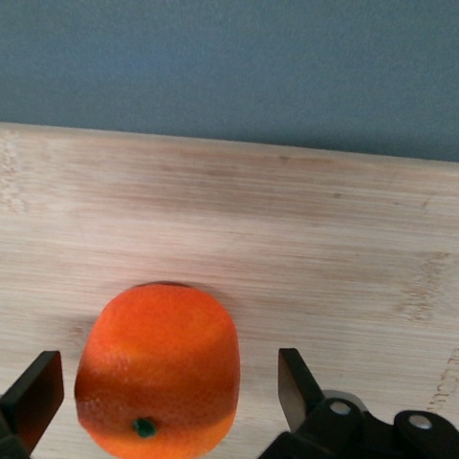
[request] Does the orange @ x=157, y=382 fall inside the right half of the frame?
[reply] no
[request] Suppose a robot drags the wooden cutting board @ x=357, y=260 a little to the left. Relative to the image, is that toward the centre or away from the centre?
[reply] toward the centre
